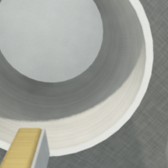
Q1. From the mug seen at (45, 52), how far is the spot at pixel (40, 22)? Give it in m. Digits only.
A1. 0.022

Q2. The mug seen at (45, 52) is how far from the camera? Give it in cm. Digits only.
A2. 19.9

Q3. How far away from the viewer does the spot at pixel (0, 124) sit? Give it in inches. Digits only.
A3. 4.8

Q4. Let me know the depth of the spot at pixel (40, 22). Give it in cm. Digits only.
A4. 19.2

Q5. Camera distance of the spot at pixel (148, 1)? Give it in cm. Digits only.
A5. 20.0

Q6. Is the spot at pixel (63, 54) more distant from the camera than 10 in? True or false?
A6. false

